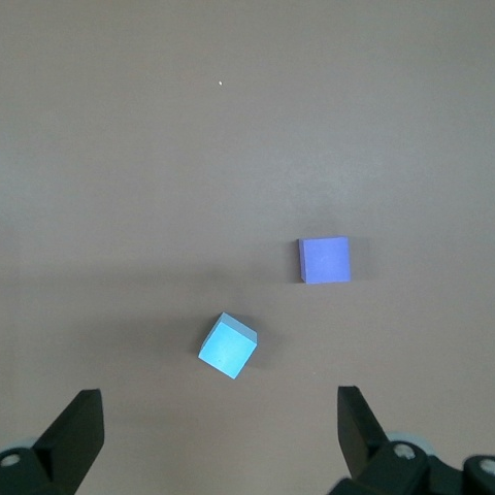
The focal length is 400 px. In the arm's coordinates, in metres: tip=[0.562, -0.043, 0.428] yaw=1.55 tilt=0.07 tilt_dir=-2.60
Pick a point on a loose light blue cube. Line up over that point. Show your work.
Loose light blue cube: at (226, 348)
Going straight down, the gripper lands at: (247, 271)
Gap right in the image: about -0.029 m
Gap up in the image: about -0.098 m
Image right, in the arm's axes = (cos(yaw), sin(yaw)) = (cos(1.55), sin(1.55)) = (0.021, 1.000)
Image up, in the arm's axes = (-sin(yaw), cos(yaw)) = (-1.000, 0.021)
Move = gap right * image right + gap up * image up = -0.029 * (0.021, 1.000) + (-0.098) * (-1.000, 0.021) = (0.097, -0.031) m
Target = tip + move = (0.562, -0.043) + (0.097, -0.031) = (0.659, -0.074) m
Distance to move = sqrt(0.097^2 + (-0.031)^2) = 0.102 m
Lined up to begin with (within 0.02 m)? 0.102 >= 0.02, so no
